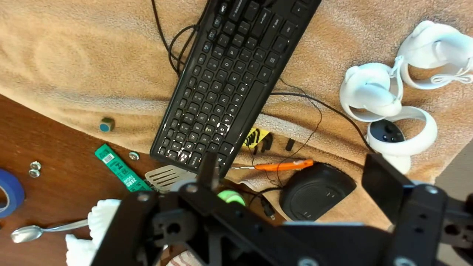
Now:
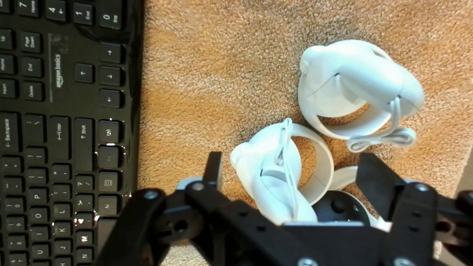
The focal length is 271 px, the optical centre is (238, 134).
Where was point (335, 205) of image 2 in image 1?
[388, 127]
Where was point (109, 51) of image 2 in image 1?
out of view
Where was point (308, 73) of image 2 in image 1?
[417, 36]
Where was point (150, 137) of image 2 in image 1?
[300, 43]
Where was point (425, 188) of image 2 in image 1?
on the gripper
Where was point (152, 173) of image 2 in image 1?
[289, 67]
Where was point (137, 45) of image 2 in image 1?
out of view
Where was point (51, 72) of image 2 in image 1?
out of view
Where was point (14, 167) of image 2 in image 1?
[230, 30]
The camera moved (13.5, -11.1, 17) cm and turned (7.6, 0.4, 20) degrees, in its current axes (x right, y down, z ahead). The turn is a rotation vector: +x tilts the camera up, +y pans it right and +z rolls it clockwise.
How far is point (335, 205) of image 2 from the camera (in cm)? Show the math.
Same point in image 1: (388, 127)
Lens distortion: small
Corrected for the turn = (388, 127) rotated by (-7.6, -0.4, -20) degrees = (379, 112)
Disparity in y = 112 - 205 = -93 px
Pixels from centre = 112 - 134 = -22 px
Depth = (focal length * move down - pixels from centre * move ahead) / disparity = (271 * (-11.1) - (-22) * 17) / (-93) = (-3008.1 - (-374)) / (-93) = -2634.1 / (-93) = 28.3 cm
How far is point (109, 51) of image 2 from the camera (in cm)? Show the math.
Same point in image 1: out of view, so can't triangulate
Depth: about 22.0 cm
